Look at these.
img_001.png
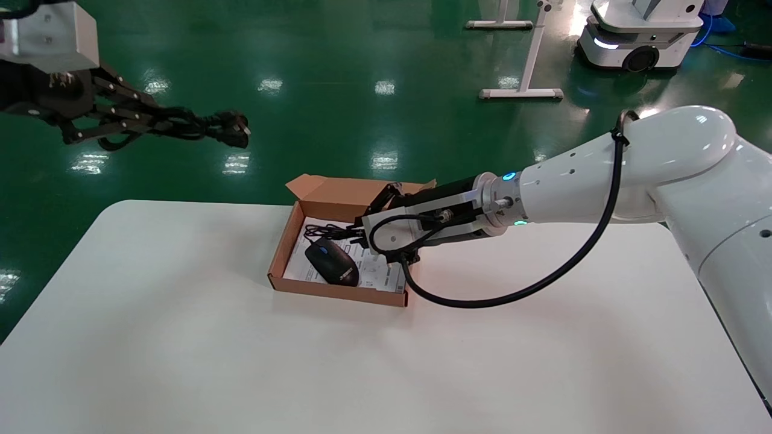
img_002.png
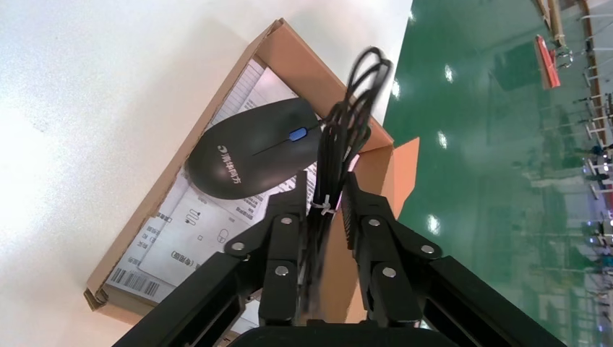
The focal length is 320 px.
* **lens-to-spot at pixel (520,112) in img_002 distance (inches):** 113.8
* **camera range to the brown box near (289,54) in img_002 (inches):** 10.7
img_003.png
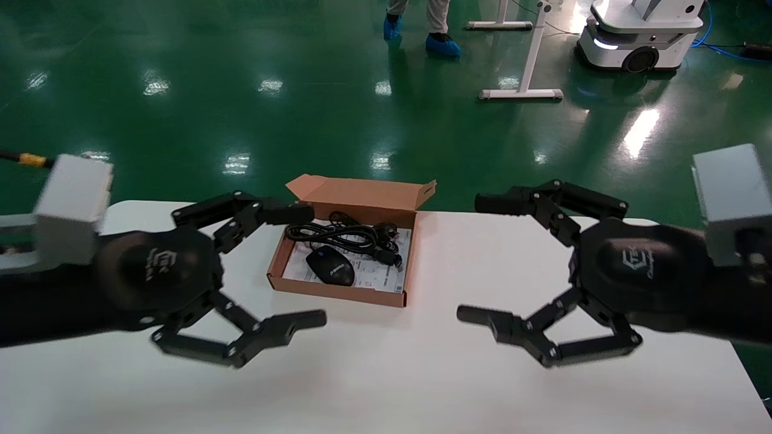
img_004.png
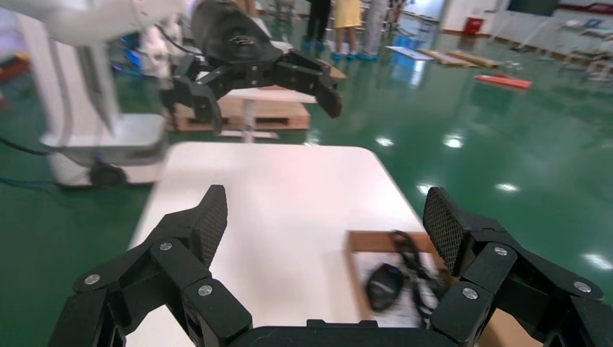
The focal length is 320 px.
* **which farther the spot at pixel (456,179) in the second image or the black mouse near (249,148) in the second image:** spot at pixel (456,179) in the second image
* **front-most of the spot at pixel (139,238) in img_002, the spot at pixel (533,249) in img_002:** spot at pixel (139,238) in img_002
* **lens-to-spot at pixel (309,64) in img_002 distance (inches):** 10.8
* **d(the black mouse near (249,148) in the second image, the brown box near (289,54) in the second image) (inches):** 4.0
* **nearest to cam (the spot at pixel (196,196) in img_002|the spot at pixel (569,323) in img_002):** spot at pixel (196,196) in img_002
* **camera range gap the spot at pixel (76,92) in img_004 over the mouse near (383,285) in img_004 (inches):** 32.1
